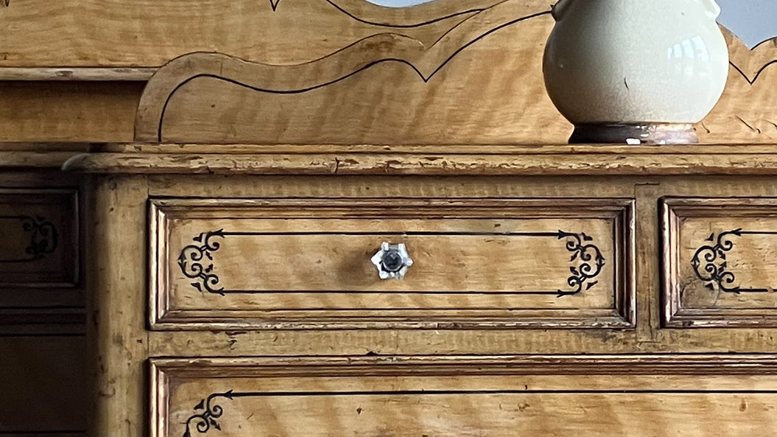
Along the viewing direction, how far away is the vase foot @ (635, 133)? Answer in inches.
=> ~67.8 inches
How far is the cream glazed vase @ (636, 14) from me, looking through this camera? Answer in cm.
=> ~172.2 centimeters
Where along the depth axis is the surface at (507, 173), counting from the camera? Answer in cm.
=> ~160.4 centimeters
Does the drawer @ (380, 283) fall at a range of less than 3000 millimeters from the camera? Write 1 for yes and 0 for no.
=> 1
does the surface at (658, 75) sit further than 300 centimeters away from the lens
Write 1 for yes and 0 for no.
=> 0
